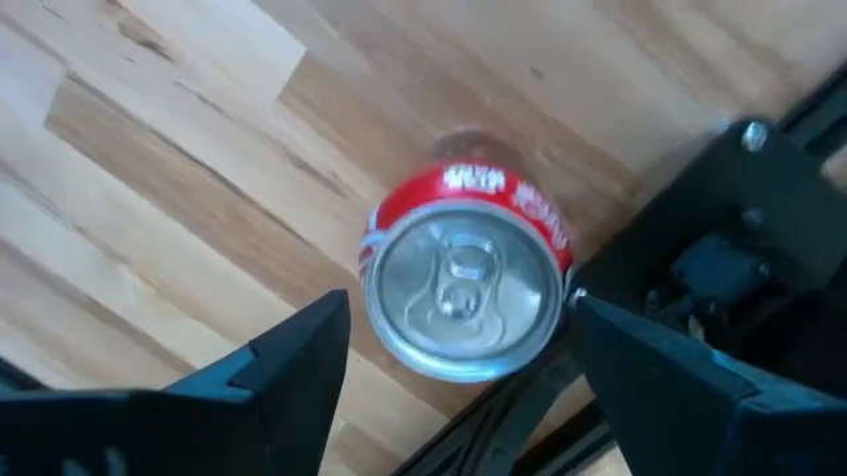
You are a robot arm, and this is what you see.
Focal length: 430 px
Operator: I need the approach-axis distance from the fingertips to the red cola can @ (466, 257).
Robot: 0.9 cm
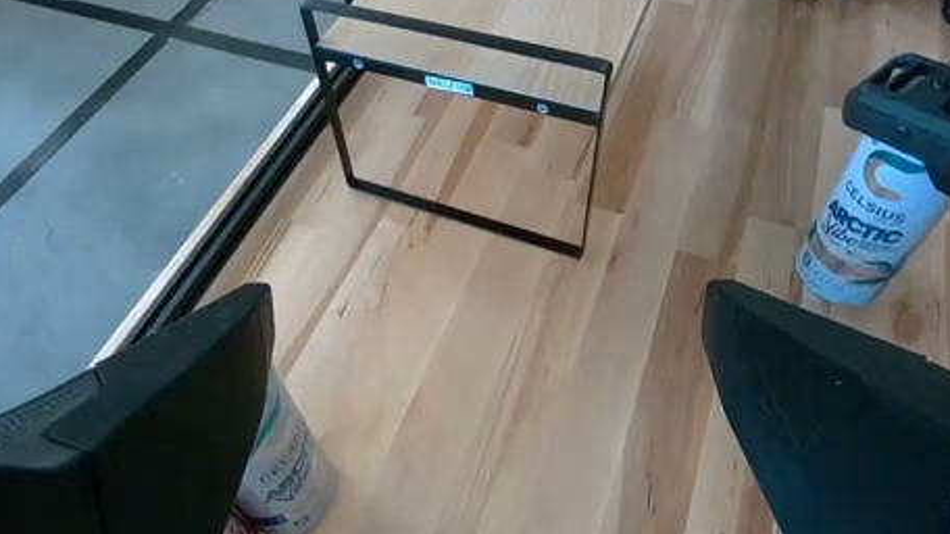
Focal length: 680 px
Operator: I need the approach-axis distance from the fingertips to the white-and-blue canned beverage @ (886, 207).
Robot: 25.8 cm
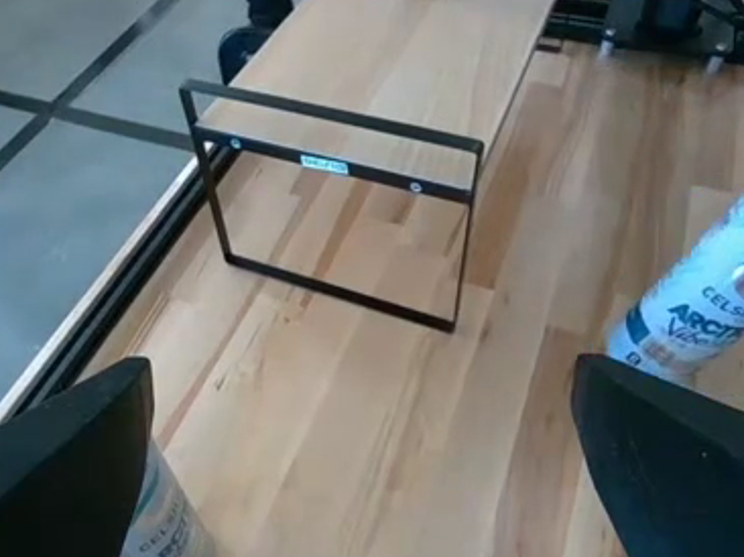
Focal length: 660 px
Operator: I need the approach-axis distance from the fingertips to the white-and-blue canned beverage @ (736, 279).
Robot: 23.2 cm
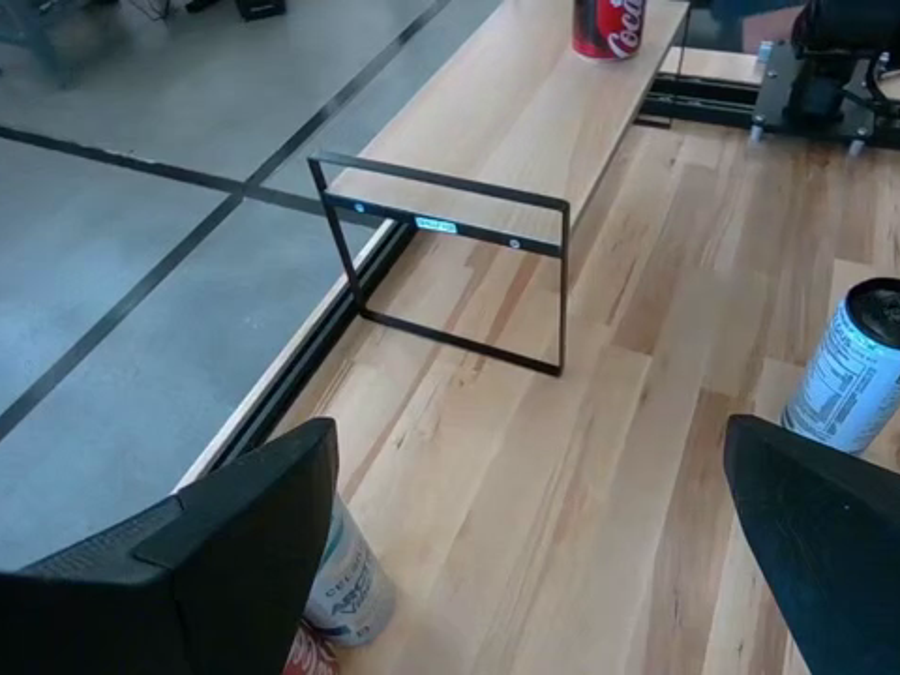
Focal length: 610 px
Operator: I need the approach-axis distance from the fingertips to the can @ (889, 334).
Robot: 21.3 cm
